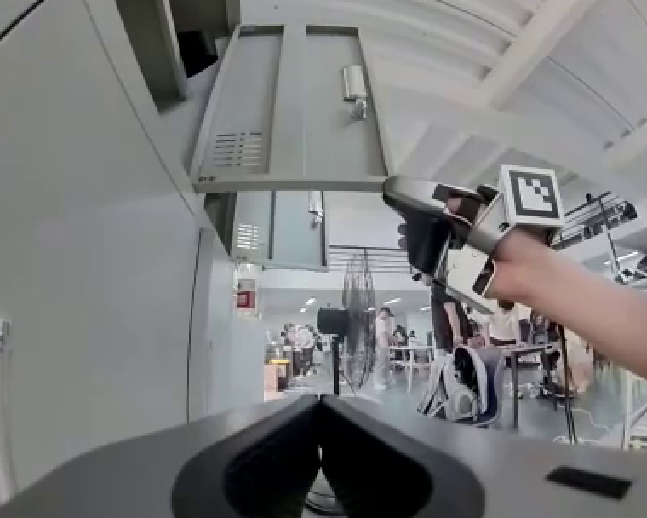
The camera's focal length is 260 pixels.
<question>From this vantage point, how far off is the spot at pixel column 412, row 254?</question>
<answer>Somewhere near 12.5 in.</answer>
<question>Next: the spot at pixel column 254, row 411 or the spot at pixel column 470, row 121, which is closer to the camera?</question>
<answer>The spot at pixel column 254, row 411 is in front.</answer>
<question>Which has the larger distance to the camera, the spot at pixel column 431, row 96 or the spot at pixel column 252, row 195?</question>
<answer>That would be the spot at pixel column 431, row 96.</answer>
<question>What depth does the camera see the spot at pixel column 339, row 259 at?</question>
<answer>I'd estimate 262.4 in.</answer>
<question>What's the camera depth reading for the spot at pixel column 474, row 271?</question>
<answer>The spot at pixel column 474, row 271 sits about 9.5 in away.</answer>
